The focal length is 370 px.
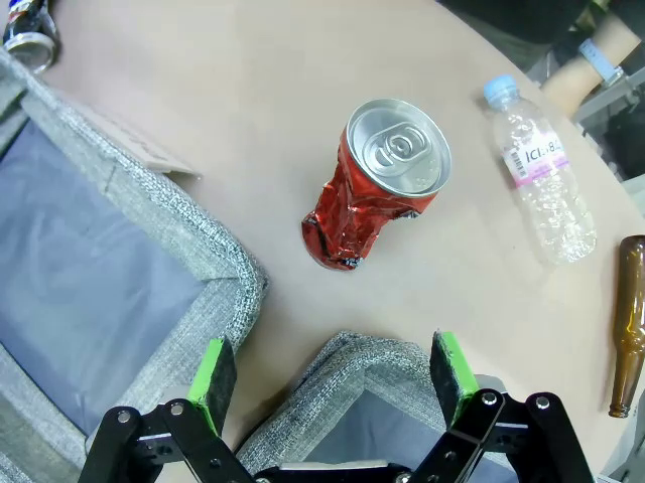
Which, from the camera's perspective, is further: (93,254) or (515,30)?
(515,30)

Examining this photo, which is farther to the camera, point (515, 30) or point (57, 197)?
point (515, 30)

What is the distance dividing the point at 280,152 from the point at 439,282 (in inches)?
6.11

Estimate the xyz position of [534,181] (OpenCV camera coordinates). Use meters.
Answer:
(0.173, -0.055, 0.261)

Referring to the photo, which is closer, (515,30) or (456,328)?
(456,328)

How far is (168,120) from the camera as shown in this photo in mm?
256

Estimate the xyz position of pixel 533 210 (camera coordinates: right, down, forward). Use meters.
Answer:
(0.183, -0.033, 0.281)

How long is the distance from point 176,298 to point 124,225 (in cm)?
6.6

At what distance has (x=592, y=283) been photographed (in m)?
0.29

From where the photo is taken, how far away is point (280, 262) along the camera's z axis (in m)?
0.26

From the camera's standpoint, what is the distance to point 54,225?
22.5 cm

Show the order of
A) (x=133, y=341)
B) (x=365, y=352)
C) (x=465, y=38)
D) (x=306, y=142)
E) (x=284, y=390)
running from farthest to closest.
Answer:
1. (x=465, y=38)
2. (x=306, y=142)
3. (x=284, y=390)
4. (x=133, y=341)
5. (x=365, y=352)

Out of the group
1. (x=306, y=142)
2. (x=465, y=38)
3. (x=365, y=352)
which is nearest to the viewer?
(x=365, y=352)

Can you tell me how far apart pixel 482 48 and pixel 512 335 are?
0.913 feet

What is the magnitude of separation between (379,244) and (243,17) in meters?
0.23

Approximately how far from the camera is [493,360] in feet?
0.88

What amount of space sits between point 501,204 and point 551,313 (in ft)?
0.36

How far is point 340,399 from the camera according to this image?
0.772 feet

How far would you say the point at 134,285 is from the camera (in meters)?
0.23

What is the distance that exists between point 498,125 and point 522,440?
10.56 inches

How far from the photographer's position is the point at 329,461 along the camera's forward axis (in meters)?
0.23

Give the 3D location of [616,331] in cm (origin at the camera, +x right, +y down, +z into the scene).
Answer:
(30.8, 8.7, 28.8)

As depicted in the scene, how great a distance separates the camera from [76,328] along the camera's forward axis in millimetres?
217
